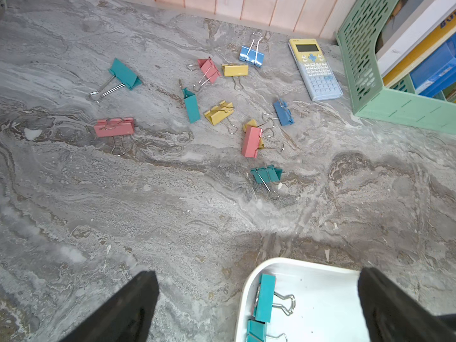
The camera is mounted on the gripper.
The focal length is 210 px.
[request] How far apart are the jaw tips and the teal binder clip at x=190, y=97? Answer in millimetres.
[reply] approx 300 millimetres
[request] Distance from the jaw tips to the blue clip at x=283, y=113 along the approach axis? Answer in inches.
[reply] Approx. 13.9 inches.
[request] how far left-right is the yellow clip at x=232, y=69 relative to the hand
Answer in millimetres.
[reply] Just about 51 millimetres left.
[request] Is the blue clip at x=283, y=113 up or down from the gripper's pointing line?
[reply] It's down.
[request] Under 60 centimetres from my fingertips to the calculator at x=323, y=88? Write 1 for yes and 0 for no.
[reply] 1
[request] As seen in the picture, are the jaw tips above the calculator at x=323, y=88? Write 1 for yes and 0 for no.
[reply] 0.
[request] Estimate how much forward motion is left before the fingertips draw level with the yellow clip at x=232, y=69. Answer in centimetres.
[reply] 39.6 centimetres.
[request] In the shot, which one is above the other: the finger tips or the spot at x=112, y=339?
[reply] In the shot, the finger tips are above the spot at x=112, y=339.
